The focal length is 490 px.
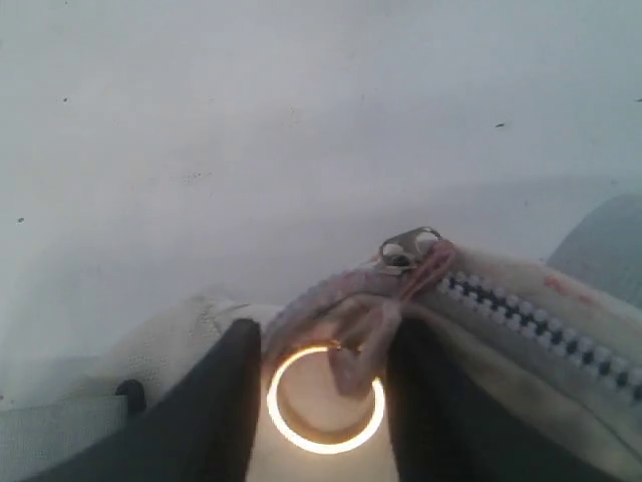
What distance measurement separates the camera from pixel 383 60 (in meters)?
0.254

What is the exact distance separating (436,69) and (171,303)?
17.2 centimetres

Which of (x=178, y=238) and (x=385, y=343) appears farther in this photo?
(x=178, y=238)

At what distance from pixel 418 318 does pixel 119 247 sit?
19.7cm

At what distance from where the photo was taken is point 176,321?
23.2 centimetres

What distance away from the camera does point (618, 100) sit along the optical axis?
0.684ft

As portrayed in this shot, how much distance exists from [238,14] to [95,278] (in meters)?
0.176

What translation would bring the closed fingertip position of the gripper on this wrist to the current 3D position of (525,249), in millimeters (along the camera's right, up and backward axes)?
(79, 20, -77)

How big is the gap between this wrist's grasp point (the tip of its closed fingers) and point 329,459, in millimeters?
89

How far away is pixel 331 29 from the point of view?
0.899ft

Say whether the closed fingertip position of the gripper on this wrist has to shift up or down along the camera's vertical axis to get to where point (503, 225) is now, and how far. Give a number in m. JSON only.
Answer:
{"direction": "up", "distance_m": 0.029}

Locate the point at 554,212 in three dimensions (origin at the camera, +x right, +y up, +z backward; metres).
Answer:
(0.094, 0.003, -0.199)

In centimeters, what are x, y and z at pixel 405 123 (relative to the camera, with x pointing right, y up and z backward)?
(4.1, 4.6, -23.6)

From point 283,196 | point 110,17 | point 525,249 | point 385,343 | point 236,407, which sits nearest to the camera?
point 236,407

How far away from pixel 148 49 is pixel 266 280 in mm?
185

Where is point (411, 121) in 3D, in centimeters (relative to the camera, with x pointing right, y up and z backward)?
(4.4, 4.7, -23.5)

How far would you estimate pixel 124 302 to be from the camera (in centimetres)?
24.8

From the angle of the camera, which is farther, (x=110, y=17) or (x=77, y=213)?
(x=110, y=17)

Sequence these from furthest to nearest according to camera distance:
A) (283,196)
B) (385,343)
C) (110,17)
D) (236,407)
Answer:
1. (110,17)
2. (283,196)
3. (385,343)
4. (236,407)

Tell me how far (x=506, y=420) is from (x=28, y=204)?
1.002 ft

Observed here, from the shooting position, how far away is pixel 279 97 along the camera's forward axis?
0.267 m

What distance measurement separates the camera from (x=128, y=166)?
284 mm

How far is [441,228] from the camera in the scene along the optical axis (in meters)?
0.210

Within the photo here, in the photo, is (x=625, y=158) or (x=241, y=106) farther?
(x=241, y=106)

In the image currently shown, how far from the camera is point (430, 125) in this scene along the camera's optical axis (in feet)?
0.758

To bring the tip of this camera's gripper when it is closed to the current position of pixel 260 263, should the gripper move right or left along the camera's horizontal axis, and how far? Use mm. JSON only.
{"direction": "left", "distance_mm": 30}

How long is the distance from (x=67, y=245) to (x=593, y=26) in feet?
0.941
